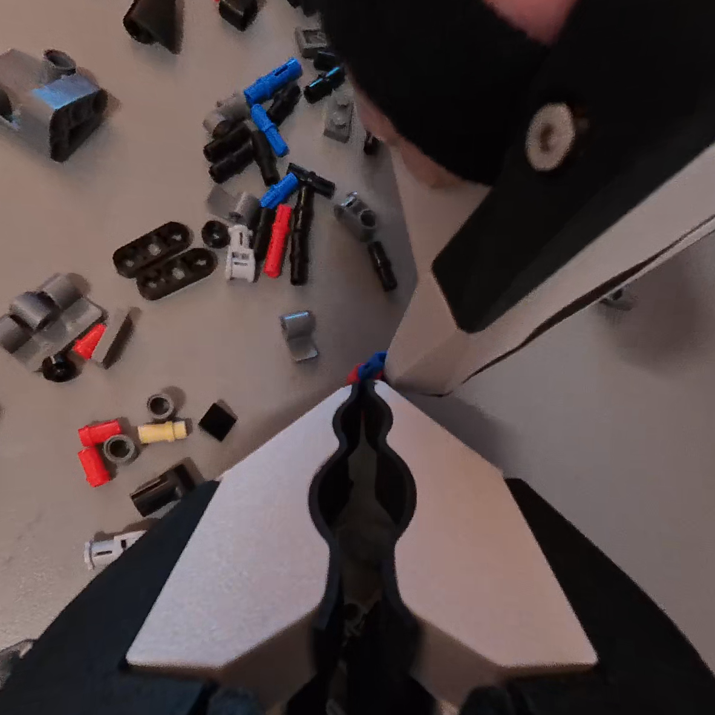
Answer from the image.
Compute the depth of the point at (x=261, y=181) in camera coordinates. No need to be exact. 17 centimeters
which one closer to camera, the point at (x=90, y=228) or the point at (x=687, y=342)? The point at (x=90, y=228)
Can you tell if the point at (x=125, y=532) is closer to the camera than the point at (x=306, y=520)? Nope
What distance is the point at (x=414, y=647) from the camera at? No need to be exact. 6 centimeters
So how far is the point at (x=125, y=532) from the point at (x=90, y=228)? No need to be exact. 9 centimeters
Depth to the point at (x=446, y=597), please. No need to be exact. 7 centimeters
